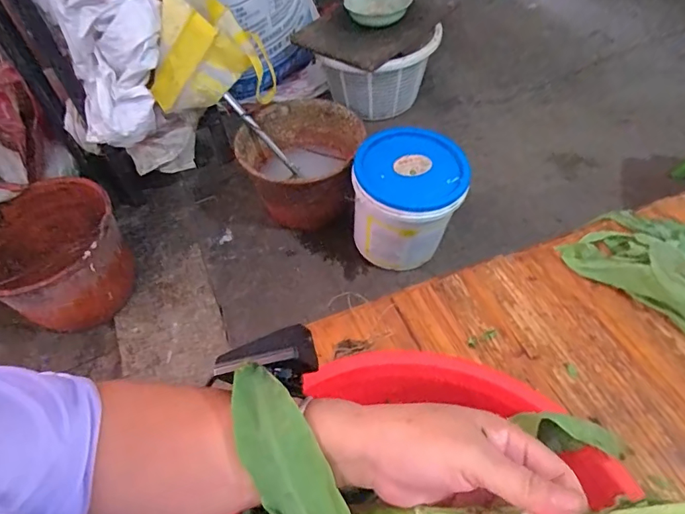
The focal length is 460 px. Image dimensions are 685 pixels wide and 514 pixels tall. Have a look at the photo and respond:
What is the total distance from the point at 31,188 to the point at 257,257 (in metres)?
0.57

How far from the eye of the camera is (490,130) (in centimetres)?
149.9

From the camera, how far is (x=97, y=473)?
281 mm

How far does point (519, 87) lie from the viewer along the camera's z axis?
160.6cm

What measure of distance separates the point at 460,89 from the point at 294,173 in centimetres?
69.3

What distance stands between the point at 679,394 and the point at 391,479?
333 mm

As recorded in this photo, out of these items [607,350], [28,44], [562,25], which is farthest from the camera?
[562,25]

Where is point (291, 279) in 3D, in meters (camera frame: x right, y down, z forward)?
(-0.138, 0.059, 1.216)

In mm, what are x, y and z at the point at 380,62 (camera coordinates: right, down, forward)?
(109, -568, 1349)

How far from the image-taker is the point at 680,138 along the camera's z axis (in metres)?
1.32

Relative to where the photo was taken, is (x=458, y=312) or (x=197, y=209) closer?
(x=458, y=312)

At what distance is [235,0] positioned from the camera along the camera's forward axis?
146.0 cm

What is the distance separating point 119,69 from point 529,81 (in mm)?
1309

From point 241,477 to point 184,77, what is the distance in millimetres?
1076

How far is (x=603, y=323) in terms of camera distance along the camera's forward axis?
0.49 metres

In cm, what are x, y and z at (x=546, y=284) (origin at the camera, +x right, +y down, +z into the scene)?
(22.3, 3.0, 52.3)

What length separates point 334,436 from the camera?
27.1 centimetres

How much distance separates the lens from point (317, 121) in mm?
1312

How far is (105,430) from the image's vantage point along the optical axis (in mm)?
288

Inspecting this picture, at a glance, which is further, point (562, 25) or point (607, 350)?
point (562, 25)

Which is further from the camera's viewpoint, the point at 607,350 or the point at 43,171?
the point at 43,171

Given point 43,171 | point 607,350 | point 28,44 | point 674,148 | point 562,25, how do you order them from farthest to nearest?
point 562,25
point 674,148
point 43,171
point 28,44
point 607,350

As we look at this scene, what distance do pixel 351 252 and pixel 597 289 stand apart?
737 mm
